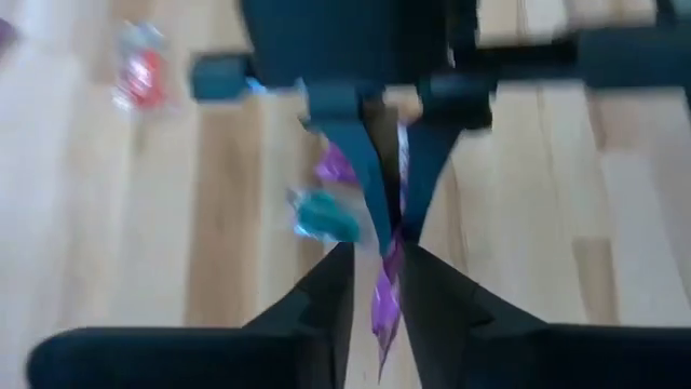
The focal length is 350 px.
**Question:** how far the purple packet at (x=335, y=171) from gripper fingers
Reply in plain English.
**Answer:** 140mm.

